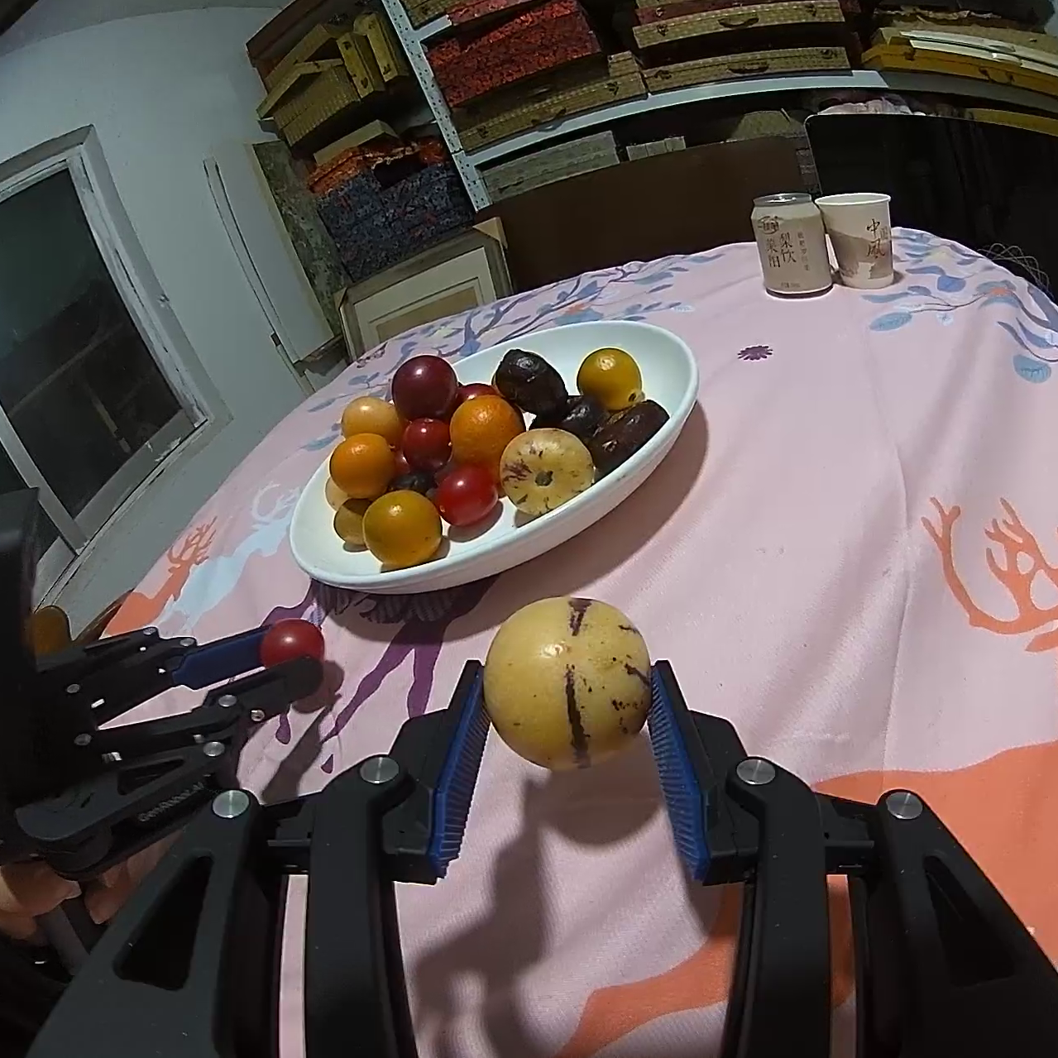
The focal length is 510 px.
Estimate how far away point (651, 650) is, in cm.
17.1
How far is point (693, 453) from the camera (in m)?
0.251
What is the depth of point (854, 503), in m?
0.185
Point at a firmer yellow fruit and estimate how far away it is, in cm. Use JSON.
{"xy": [564, 682], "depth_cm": 10.3}
